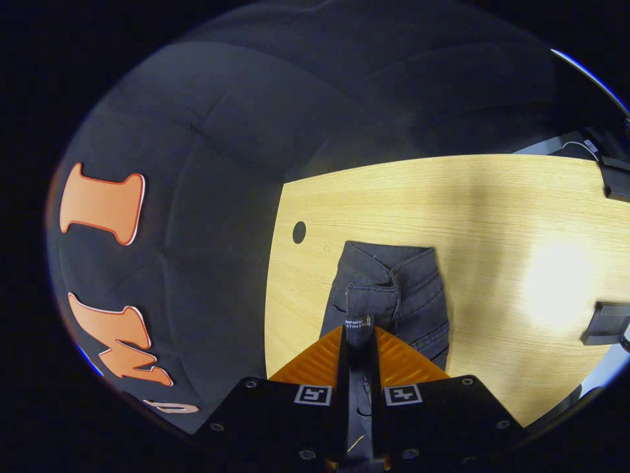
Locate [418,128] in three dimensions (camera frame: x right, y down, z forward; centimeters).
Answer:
(37.0, -47.7, 63.8)

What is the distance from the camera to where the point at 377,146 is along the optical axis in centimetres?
73.1

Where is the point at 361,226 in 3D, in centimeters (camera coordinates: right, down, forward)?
(8.1, -2.0, 35.9)

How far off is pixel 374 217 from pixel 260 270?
0.40 meters

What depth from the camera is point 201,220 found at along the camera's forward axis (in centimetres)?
47.1

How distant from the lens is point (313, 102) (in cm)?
50.3

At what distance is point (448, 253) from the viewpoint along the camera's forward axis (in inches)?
8.98

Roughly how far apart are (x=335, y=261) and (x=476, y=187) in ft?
0.93

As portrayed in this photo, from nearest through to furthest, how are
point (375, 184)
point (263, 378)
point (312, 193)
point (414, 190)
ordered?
point (414, 190) < point (375, 184) < point (312, 193) < point (263, 378)

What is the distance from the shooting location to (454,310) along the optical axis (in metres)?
0.21

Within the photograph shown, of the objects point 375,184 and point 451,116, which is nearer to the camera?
point 375,184

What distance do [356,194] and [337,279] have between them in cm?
18.5

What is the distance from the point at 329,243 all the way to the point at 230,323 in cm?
41.1

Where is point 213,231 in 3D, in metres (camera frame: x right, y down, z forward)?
(-0.260, -0.015, 0.496)

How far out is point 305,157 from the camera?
2.186 feet

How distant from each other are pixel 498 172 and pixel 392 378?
28.0 centimetres

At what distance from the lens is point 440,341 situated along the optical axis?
18.9cm

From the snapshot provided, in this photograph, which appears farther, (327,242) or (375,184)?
(327,242)

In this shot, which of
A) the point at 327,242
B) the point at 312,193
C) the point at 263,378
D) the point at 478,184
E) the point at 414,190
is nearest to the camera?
the point at 478,184

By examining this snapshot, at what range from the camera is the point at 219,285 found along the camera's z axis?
51.3 cm

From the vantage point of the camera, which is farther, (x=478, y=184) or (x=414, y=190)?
(x=414, y=190)

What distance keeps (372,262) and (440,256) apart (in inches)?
4.43

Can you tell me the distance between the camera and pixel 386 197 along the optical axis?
328 mm
